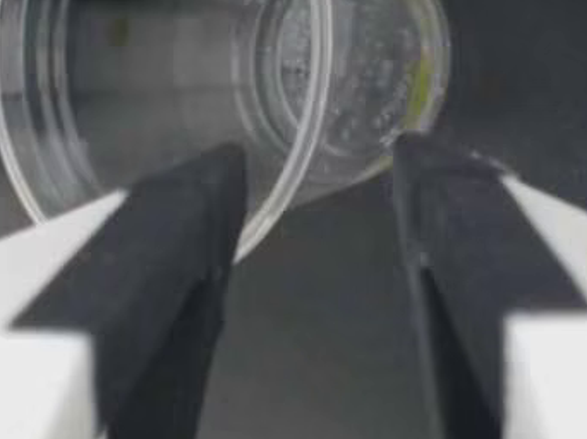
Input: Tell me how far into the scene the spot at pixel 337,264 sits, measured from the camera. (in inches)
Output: 10.5 in from the camera.
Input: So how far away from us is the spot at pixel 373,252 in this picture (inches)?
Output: I'd say 10.2 in.
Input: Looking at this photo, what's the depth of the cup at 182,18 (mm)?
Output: The camera is 255 mm from the cup at 182,18.
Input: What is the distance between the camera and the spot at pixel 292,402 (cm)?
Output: 27.6 cm or so.
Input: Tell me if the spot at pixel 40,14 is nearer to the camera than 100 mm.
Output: No
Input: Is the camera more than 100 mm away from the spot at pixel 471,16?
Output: Yes
